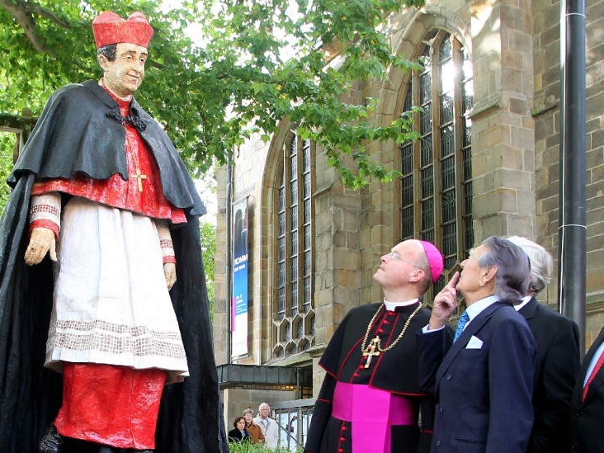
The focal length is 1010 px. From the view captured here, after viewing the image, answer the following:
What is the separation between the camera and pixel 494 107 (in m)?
19.9

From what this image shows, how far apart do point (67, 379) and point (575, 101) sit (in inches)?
209

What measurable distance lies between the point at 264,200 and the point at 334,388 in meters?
27.3

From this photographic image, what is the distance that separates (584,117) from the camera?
27.4ft

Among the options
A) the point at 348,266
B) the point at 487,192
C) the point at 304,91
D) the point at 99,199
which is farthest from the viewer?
the point at 348,266

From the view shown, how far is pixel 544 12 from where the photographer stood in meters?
20.1

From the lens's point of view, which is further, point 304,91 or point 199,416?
point 304,91

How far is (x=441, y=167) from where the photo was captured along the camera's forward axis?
23.7 meters

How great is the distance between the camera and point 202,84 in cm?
1611

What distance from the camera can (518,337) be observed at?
4.29 meters

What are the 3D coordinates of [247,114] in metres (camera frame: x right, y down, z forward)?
(-0.91, -1.85, 16.61)

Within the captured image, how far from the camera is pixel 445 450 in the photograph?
426cm

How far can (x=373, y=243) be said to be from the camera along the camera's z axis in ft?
85.4

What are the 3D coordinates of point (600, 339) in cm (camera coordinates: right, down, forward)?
(138, 52, 462)

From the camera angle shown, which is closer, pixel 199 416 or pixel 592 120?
pixel 199 416

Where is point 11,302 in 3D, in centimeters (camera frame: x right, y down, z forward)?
(-130, 34, 453)

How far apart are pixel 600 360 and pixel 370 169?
43.4ft

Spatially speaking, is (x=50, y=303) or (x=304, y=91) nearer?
(x=50, y=303)

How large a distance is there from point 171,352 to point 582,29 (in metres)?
5.25

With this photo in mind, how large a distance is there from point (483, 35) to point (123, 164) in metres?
16.7

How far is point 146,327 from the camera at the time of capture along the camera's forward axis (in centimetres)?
457

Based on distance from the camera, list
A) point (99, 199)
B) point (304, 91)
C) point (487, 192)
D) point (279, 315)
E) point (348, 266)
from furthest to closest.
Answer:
point (279, 315) > point (348, 266) > point (487, 192) > point (304, 91) > point (99, 199)

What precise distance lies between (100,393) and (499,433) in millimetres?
1747
